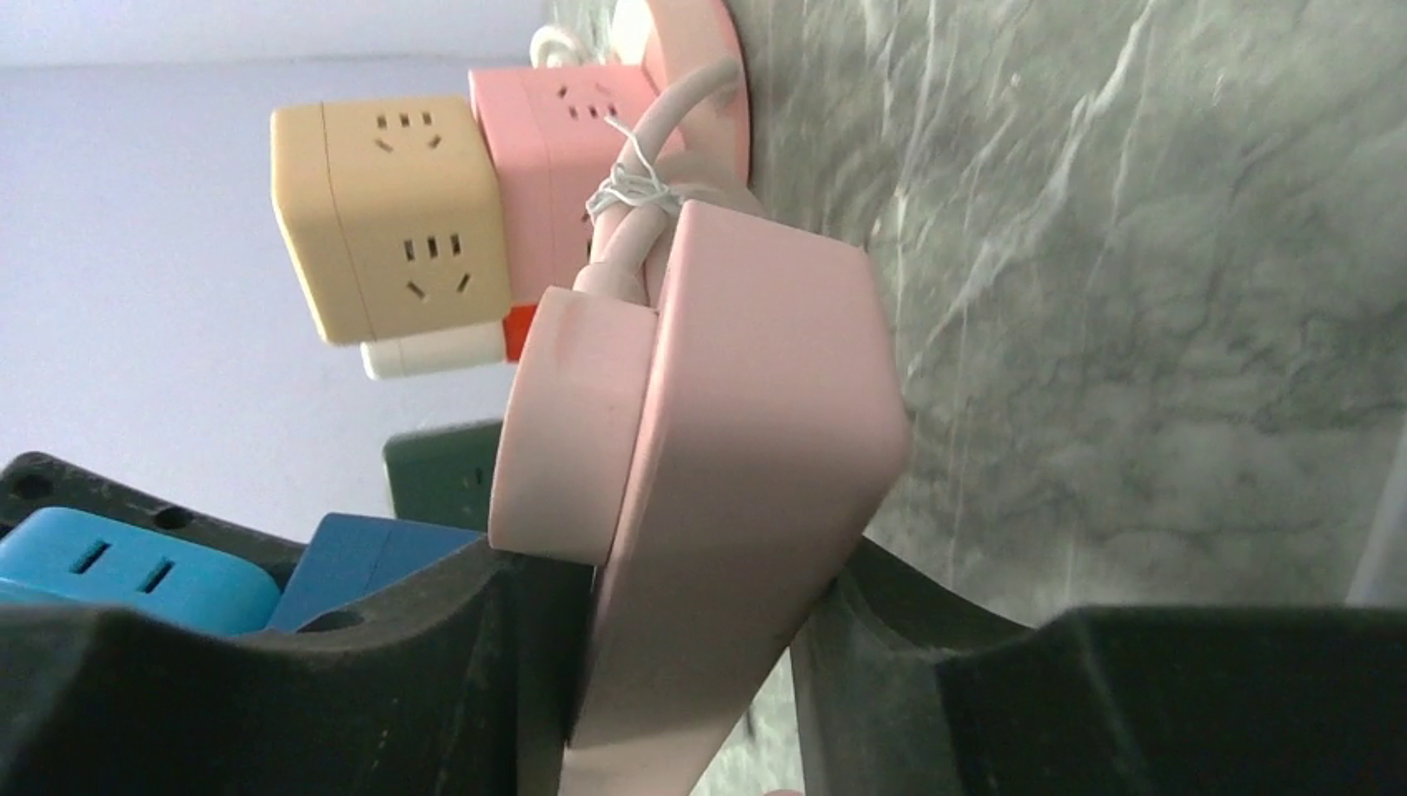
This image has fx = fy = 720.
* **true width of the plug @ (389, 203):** 5.8cm
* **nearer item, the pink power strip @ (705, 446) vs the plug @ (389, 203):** The pink power strip
